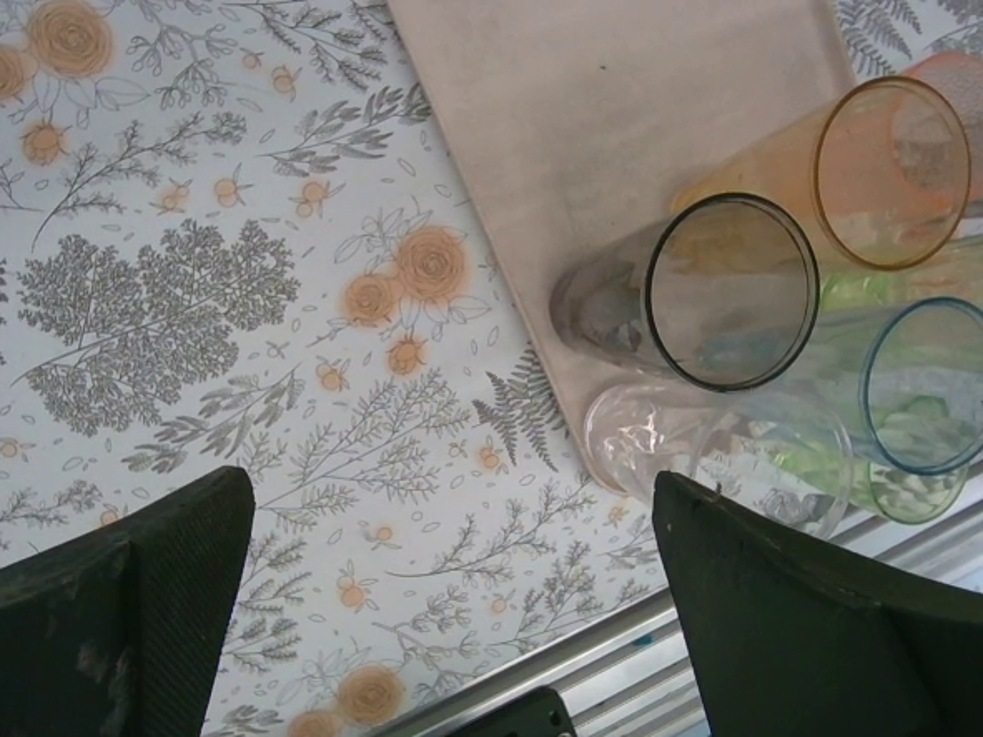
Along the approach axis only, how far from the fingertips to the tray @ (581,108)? 30.8 cm.
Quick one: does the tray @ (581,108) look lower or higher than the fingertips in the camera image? Higher.
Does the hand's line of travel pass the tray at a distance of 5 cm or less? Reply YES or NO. NO
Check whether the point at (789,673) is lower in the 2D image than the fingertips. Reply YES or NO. YES.
